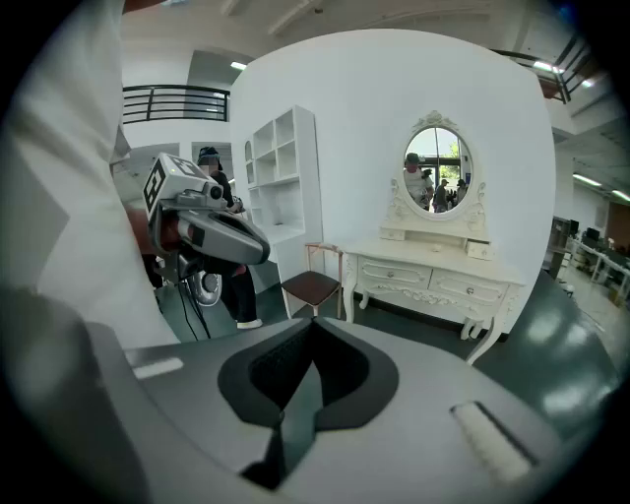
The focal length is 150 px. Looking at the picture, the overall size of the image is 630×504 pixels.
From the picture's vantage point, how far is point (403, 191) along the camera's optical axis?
0.92 meters

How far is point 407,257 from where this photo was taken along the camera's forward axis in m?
0.70

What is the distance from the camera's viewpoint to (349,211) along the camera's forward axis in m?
1.30

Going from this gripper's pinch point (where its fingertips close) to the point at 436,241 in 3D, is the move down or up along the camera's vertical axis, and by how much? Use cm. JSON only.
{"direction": "up", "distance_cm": 9.9}

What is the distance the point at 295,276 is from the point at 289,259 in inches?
7.28

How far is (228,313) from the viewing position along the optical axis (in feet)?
4.68

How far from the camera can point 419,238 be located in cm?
91.3

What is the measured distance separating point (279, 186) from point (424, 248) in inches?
64.38

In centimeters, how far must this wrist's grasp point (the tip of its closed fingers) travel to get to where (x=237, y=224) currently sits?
13.5

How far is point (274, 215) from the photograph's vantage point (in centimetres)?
183.6

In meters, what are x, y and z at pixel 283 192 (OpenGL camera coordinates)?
(-0.383, 0.669, -1.691)

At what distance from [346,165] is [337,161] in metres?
0.11

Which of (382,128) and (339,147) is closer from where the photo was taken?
(382,128)

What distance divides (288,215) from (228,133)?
7.638 feet

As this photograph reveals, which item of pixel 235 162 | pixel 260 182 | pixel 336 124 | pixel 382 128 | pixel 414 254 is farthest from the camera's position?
pixel 235 162

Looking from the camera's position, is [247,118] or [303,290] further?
[247,118]

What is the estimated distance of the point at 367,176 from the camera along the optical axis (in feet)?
3.57

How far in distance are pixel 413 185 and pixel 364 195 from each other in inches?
15.38

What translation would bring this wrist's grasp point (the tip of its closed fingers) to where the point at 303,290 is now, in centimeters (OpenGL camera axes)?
(-8.9, -27.7, -101.7)

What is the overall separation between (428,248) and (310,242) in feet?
3.24

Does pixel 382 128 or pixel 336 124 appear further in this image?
pixel 336 124

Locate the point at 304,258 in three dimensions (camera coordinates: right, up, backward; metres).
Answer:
(-0.107, -0.094, -1.388)

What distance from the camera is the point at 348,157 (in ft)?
3.73

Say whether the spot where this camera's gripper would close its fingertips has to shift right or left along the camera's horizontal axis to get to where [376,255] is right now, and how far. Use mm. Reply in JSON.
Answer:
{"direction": "right", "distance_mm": 336}

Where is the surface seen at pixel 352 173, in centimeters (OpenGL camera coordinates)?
(31.2, 63.3, -116.2)

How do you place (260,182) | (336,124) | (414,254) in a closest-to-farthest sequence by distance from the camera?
(414,254) < (336,124) < (260,182)

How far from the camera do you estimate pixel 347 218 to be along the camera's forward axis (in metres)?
1.33
